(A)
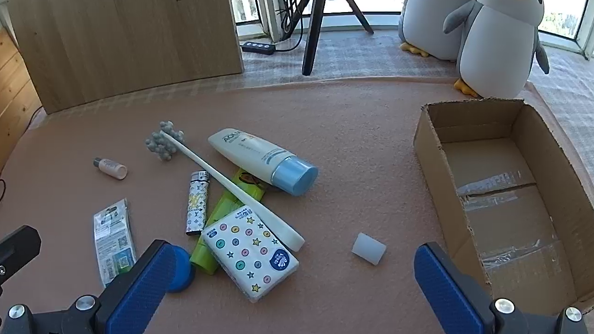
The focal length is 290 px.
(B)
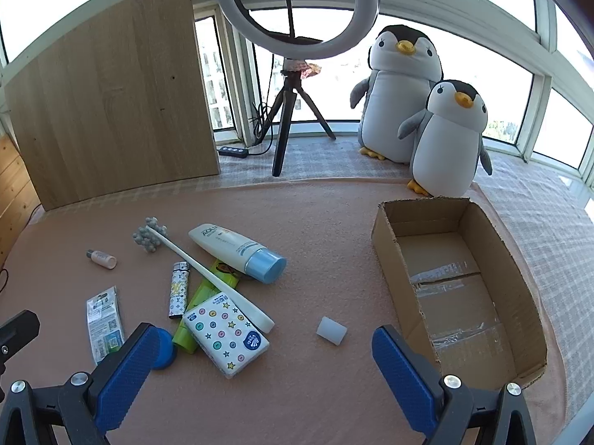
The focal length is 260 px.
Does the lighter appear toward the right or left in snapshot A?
left
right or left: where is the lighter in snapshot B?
left
